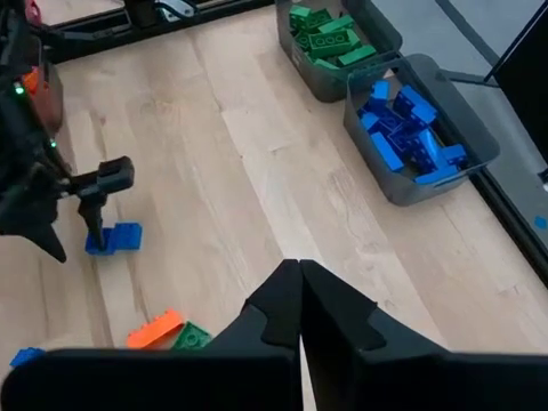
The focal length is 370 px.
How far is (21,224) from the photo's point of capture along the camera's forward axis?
0.369m

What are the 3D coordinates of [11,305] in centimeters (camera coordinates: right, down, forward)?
(-33.5, 12.7, 46.0)

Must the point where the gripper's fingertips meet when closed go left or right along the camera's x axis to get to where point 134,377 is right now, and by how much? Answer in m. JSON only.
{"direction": "left", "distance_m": 0.022}

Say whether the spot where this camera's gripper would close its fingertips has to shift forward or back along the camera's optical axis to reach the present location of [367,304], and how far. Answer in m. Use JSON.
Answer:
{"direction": "back", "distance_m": 0.033}

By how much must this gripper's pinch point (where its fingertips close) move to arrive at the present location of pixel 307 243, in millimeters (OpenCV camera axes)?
(37, 32, 393)

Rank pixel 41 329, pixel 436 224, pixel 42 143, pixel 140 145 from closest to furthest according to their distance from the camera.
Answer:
pixel 42 143 → pixel 41 329 → pixel 436 224 → pixel 140 145

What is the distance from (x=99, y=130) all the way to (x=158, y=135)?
0.095 meters

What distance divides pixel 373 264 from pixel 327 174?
14.8 cm

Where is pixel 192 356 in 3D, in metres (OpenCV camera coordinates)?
(-0.008, 0.014, 0.034)

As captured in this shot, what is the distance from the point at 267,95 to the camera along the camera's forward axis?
61.3 cm

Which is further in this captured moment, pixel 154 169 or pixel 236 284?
pixel 154 169

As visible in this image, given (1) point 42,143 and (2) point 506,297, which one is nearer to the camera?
(1) point 42,143

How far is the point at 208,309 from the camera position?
1.514ft

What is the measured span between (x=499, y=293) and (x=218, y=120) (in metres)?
0.467

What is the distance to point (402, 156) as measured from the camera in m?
0.543

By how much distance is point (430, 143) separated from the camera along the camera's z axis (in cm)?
51.3

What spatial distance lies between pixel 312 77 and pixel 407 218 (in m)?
0.265

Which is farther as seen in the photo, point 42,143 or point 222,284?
point 222,284

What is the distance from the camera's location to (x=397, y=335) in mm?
63

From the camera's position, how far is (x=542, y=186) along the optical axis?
147.5cm

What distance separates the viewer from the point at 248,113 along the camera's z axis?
596 millimetres

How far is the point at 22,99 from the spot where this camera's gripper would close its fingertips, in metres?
0.348

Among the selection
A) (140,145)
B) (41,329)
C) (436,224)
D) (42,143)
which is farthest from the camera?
(140,145)

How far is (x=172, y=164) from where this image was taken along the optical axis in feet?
1.816

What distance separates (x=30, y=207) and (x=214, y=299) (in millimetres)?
231

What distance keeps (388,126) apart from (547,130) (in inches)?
51.43

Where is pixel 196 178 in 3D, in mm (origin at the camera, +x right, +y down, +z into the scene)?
(-114, -39, 543)
